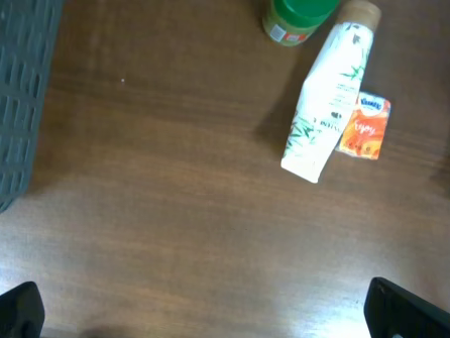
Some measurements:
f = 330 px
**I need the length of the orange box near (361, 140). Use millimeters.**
78 millimeters

